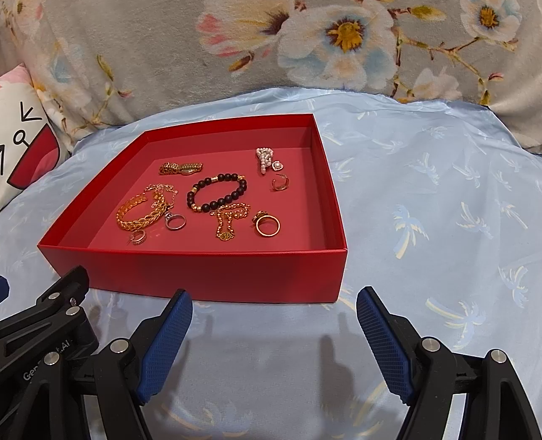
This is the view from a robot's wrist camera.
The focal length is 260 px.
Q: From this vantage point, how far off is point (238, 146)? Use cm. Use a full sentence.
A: Point (238, 146) appears at a camera distance of 34.5 centimetres.
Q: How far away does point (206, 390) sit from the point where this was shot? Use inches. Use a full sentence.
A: The z-distance from the camera to point (206, 390) is 4.7 inches.
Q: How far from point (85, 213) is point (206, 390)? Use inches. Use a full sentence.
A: As the crow flies, point (206, 390) to point (85, 213) is 8.3 inches.
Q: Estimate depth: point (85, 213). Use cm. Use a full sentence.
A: In this image, the depth of point (85, 213) is roughly 21.9 centimetres.
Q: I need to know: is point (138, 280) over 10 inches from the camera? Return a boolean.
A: False
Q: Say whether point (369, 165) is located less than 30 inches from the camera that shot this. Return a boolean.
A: True
